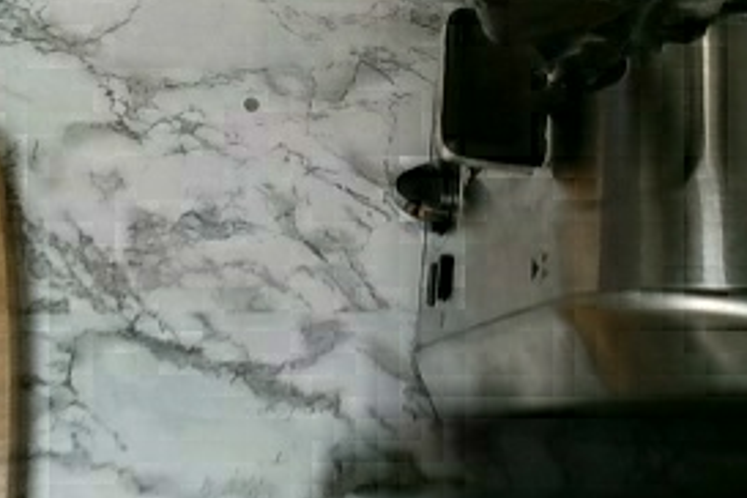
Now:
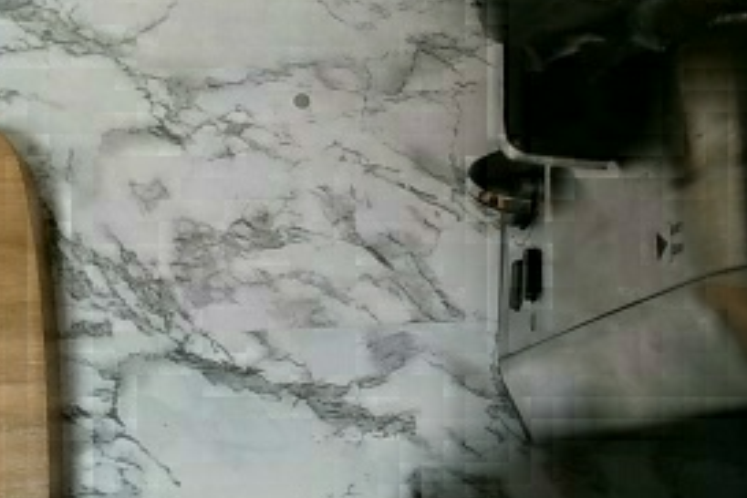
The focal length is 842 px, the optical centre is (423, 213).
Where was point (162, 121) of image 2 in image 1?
[121, 117]
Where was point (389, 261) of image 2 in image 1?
[324, 255]
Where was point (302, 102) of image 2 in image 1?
[251, 105]
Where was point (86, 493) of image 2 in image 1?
[41, 454]
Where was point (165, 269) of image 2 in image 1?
[119, 254]
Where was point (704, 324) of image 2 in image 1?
[566, 337]
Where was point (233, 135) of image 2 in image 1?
[187, 133]
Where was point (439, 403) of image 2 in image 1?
[362, 384]
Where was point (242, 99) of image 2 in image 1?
[196, 100]
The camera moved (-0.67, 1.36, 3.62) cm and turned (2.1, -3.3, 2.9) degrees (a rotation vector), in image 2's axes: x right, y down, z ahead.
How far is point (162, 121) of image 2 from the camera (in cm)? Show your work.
Match in image 1: (121, 117)
Lens distortion: small
Without the rotation = (121, 117) rotated by (-2.1, 3.3, -2.9) degrees = (172, 163)
Shift in y = 163 - 121 = 42 px
Pixels from centre = 163 - 213 = -50 px
Depth = (focal length * move down - pixels from centre * move ahead) / shift = (842 * 1.36 - (-50) * 3.62) / 42 = (1145.12 - (-181)) / 42 = 1326.12 / 42 = 31.6 cm
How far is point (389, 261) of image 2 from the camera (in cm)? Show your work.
Match in image 1: (324, 255)
Lens distortion: small
Without the rotation = (324, 255) rotated by (-2.1, 3.3, -2.9) degrees = (376, 289)
Shift in y = 289 - 261 = 28 px
Pixels from centre = 289 - 213 = 76 px
Depth = (focal length * move down - pixels from centre * move ahead) / shift = (842 * 1.36 - 76 * 3.62) / 28 = (1145.12 - 275.12) / 28 = 870 / 28 = 31.1 cm
